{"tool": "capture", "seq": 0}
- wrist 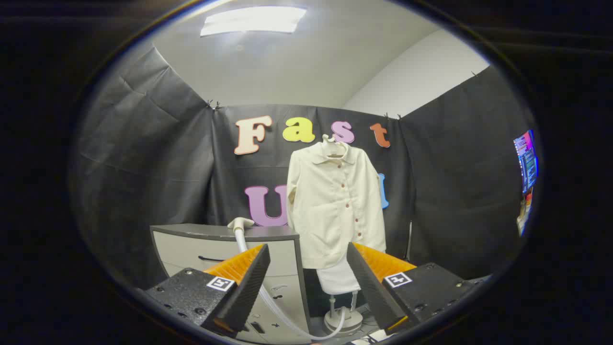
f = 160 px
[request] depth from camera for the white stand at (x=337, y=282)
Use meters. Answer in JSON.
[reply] {"value_m": 0.471}
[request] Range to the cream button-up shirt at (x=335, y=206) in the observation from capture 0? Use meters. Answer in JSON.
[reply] {"value_m": 0.622}
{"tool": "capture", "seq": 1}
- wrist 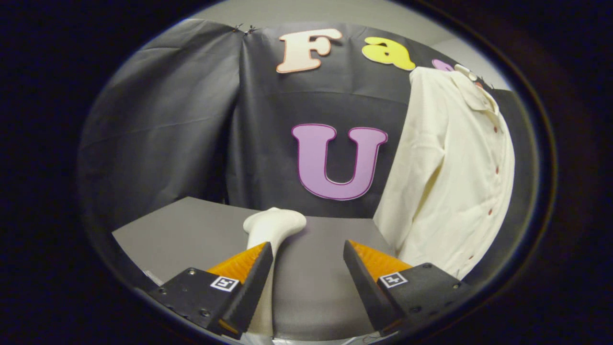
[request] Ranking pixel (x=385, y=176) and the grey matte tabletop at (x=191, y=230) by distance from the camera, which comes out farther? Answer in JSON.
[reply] {"value": "pixel (x=385, y=176)"}
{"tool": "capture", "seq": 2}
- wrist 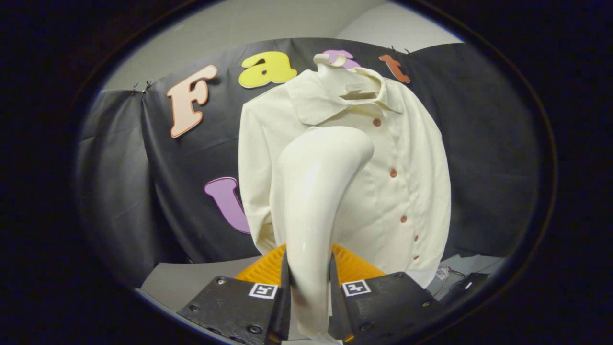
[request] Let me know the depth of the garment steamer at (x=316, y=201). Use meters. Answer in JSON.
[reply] {"value_m": 0.107}
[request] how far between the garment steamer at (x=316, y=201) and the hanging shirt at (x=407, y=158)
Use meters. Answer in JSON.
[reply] {"value_m": 0.229}
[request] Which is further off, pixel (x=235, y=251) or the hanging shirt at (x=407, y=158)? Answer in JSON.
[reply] {"value": "pixel (x=235, y=251)"}
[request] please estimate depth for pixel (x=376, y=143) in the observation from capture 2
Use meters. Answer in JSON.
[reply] {"value_m": 0.226}
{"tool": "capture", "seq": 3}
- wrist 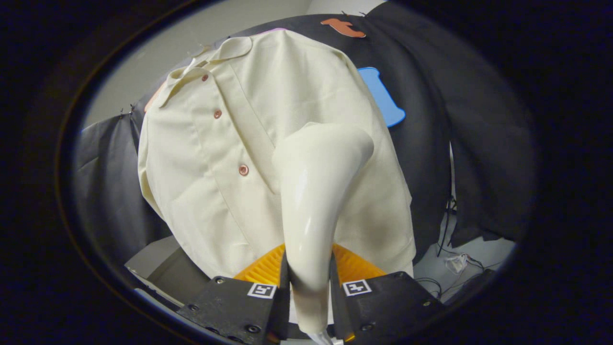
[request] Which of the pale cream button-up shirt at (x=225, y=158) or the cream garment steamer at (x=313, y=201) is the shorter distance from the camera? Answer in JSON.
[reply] {"value": "cream garment steamer"}
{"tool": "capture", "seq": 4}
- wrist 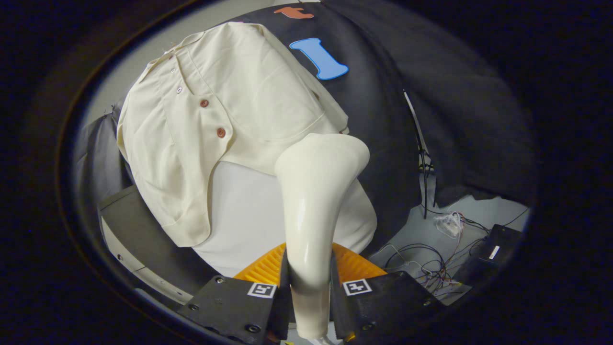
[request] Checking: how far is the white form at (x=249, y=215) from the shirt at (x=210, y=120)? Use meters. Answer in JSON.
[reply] {"value_m": 0.171}
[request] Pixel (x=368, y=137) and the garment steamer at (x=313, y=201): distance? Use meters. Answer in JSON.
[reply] {"value_m": 0.611}
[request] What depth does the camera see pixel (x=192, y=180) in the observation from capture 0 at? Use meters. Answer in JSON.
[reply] {"value_m": 0.684}
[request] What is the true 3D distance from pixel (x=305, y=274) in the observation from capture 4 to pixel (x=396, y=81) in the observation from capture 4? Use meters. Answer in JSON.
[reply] {"value_m": 0.859}
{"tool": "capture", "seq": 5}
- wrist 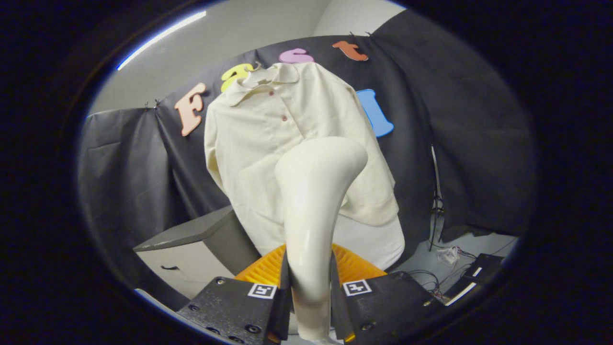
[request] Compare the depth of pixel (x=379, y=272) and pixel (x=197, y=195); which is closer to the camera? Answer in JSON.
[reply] {"value": "pixel (x=379, y=272)"}
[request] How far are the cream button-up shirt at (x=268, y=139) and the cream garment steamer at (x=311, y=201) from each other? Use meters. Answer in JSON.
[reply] {"value_m": 0.284}
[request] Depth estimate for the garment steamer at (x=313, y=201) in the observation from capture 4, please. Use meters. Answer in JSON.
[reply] {"value_m": 0.108}
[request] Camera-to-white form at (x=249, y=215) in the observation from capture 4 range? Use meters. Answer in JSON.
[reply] {"value_m": 0.209}
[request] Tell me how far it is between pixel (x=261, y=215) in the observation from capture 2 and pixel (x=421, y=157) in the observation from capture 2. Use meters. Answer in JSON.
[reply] {"value_m": 0.307}
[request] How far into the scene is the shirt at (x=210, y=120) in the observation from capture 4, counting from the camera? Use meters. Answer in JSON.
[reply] {"value_m": 0.179}
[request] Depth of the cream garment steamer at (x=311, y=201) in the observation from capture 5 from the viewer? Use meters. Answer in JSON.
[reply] {"value_m": 0.108}
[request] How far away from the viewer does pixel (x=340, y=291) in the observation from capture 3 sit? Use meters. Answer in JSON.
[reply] {"value_m": 0.061}
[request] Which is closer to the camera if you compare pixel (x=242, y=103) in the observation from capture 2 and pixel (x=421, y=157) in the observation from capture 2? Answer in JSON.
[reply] {"value": "pixel (x=421, y=157) in the observation from capture 2"}
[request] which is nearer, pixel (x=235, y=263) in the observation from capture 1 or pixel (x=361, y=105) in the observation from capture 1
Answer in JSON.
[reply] {"value": "pixel (x=235, y=263) in the observation from capture 1"}
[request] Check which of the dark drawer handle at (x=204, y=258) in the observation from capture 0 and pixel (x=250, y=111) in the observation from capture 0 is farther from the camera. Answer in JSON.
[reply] {"value": "pixel (x=250, y=111) in the observation from capture 0"}
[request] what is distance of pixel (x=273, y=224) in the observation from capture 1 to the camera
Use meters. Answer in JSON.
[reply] {"value_m": 0.196}
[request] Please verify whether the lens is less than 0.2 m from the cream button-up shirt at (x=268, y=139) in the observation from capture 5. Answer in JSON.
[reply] {"value": false}
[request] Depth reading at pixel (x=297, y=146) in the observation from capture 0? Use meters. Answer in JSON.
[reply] {"value_m": 1.043}
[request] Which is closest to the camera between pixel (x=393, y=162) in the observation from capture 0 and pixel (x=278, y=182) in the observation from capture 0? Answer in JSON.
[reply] {"value": "pixel (x=278, y=182) in the observation from capture 0"}
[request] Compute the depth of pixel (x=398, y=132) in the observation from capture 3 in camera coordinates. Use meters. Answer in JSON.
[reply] {"value_m": 0.521}
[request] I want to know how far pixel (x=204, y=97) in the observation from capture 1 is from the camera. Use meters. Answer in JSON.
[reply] {"value_m": 0.357}
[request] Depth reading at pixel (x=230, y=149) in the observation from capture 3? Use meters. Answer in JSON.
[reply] {"value_m": 0.162}
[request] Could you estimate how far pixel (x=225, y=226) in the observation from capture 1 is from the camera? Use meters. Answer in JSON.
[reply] {"value_m": 0.252}
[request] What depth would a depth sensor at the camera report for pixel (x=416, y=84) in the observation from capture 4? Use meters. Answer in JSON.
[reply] {"value_m": 0.488}
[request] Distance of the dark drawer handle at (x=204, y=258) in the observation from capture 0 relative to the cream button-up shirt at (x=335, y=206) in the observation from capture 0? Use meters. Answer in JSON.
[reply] {"value_m": 0.534}
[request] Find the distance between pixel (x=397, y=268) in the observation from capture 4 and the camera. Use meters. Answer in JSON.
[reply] {"value_m": 0.750}
